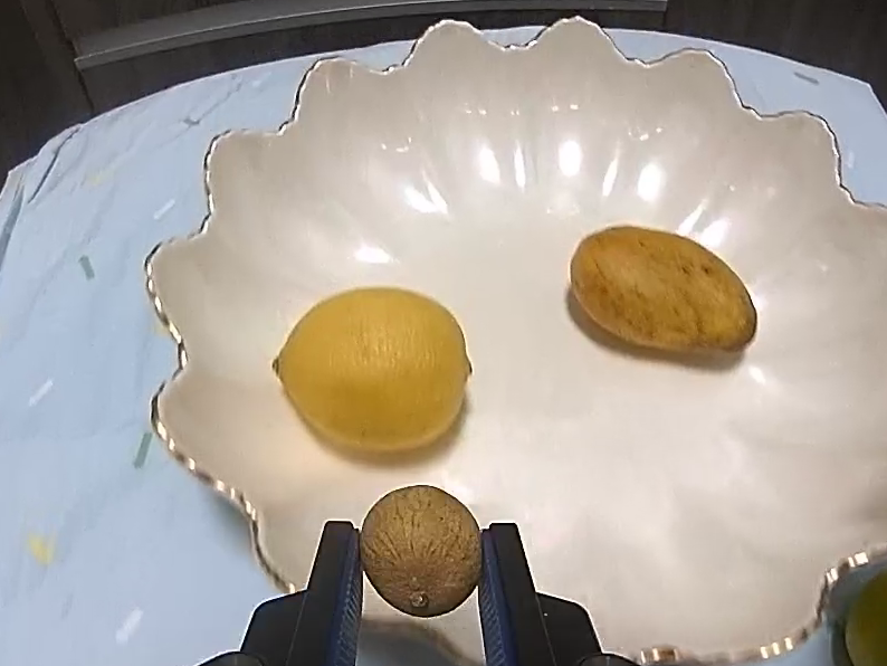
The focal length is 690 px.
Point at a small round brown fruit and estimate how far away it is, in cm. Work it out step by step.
Position in the image: (422, 552)
Edge pixels: (421, 485), (421, 618)
Span in pixels = 618 - 485 = 133 px
Real span ≈ 2.3 cm
Distance from the camera = focal length · real span / span in pixels = 690 · 2.3 / 133 = 11.9 cm
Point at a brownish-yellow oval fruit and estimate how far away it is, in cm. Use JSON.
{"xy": [663, 287], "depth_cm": 23.9}
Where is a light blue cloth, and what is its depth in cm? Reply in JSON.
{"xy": [37, 393], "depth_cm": 26.7}
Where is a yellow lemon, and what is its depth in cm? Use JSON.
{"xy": [374, 368], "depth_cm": 20.9}
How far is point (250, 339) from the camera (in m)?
0.245
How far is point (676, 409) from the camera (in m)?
0.251
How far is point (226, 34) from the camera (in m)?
0.567
